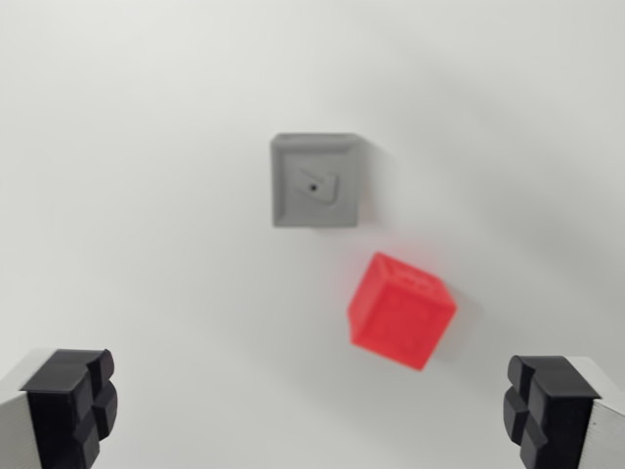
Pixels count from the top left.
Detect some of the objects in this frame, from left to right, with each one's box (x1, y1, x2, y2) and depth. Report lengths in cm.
gray square box: [271, 134, 361, 228], 30.6 cm
red cube: [349, 253, 457, 370], 33.0 cm

